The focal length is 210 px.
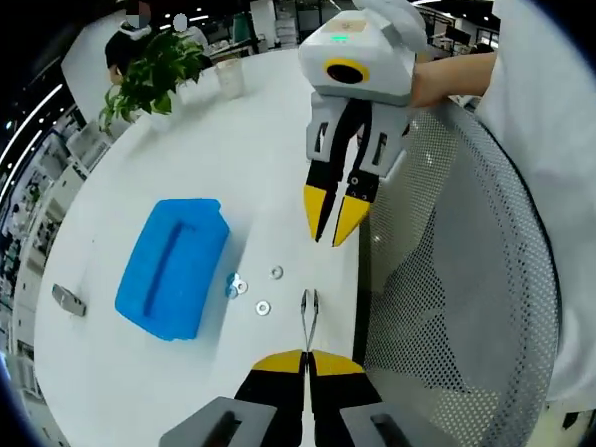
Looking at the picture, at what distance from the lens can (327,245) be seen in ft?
0.797

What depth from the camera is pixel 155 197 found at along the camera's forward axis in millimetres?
354

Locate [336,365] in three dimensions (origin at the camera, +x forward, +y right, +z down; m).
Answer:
(0.078, 0.017, 0.063)

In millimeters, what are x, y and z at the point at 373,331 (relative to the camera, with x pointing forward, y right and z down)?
(188, 78, 111)

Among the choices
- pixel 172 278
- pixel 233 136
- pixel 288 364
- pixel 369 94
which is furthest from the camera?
pixel 233 136

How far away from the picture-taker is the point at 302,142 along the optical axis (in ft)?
1.203

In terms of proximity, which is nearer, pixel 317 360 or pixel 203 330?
pixel 317 360

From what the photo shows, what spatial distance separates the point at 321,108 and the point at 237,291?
205 mm

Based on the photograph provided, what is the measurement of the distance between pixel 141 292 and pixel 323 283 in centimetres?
24.6

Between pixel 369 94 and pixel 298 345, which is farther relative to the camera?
pixel 298 345

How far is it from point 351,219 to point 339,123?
3.11 inches

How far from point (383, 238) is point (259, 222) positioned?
16.0cm

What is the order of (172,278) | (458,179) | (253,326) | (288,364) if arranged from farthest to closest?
(172,278)
(253,326)
(458,179)
(288,364)

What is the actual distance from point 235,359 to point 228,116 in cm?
54.6

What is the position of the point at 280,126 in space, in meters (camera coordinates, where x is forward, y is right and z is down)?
(0.414, -0.039, -0.206)

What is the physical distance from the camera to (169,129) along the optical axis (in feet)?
1.807

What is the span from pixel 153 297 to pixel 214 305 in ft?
0.343

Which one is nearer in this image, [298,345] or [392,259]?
[298,345]

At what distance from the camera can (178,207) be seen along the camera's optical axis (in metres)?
0.260

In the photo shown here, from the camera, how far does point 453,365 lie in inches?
3.43

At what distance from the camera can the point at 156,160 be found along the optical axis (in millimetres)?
445

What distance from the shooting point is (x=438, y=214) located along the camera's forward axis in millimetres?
173

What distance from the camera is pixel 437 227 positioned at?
17.0 centimetres
